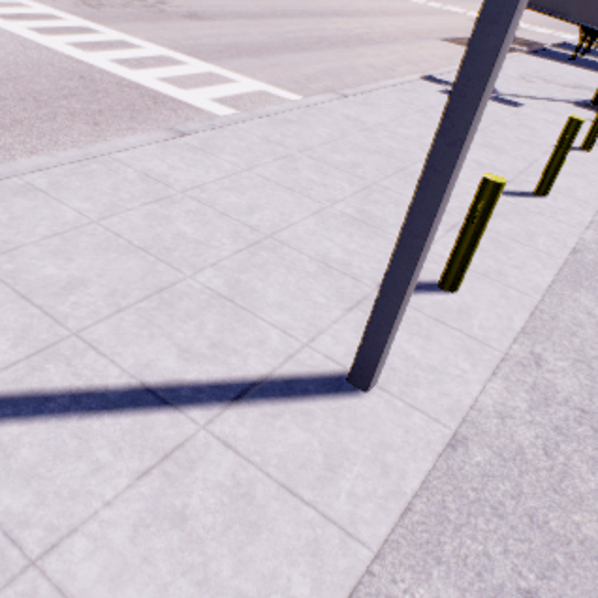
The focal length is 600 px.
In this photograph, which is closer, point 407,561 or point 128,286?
point 407,561

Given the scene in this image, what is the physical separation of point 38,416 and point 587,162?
11074 millimetres

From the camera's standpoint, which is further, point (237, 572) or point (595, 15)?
point (595, 15)

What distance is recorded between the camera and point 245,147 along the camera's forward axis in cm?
847

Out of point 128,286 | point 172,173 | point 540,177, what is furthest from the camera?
point 540,177

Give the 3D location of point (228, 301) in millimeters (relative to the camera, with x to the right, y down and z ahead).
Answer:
(-631, 13, 5131)

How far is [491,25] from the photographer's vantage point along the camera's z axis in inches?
129

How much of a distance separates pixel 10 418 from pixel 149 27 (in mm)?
15002

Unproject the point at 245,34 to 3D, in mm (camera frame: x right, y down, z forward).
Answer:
(-1680, -7981, 17634)

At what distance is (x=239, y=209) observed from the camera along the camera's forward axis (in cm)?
671

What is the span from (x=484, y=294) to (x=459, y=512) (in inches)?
110

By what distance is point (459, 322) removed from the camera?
5.77 meters

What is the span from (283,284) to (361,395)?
146 cm

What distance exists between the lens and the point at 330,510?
361 cm

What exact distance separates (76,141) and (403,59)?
552 inches

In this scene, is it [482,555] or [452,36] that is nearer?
[482,555]

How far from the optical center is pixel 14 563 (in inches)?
111

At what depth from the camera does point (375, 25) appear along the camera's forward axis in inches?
994

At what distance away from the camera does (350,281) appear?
5.93 meters

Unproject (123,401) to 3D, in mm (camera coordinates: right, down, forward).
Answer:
(-1171, 666, 3871)

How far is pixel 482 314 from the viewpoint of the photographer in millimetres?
5984

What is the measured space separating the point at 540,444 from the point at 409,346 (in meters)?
1.17

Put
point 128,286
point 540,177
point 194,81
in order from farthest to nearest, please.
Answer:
1. point 194,81
2. point 540,177
3. point 128,286
